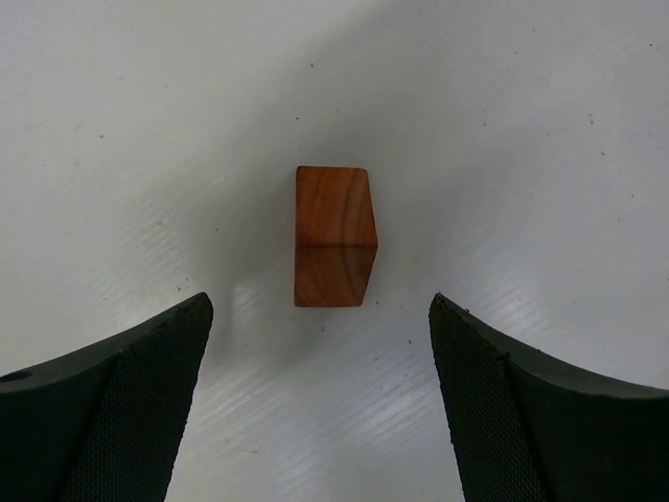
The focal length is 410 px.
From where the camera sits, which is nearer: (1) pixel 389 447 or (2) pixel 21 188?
(2) pixel 21 188

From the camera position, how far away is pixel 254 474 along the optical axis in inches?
7.32

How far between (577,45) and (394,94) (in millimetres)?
83

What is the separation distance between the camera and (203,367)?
0.177m

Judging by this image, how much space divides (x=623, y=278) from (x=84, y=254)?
0.239 meters

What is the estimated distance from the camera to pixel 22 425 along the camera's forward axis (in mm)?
61

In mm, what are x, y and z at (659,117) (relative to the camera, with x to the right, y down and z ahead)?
(145, -61, 182)

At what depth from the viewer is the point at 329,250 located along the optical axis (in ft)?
0.484

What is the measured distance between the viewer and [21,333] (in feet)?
0.550

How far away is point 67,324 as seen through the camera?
0.555ft

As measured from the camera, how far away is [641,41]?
0.176 metres

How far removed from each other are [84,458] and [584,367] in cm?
20.5

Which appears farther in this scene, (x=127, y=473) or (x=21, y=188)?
(x=21, y=188)

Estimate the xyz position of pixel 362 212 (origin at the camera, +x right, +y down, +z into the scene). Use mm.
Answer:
(10, -16, 156)

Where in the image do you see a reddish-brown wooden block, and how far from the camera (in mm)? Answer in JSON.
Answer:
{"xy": [332, 235], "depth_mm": 148}

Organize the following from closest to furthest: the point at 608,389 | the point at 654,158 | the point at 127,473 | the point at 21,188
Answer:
the point at 608,389 → the point at 127,473 → the point at 21,188 → the point at 654,158

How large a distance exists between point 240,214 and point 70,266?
0.072m

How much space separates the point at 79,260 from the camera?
0.546ft
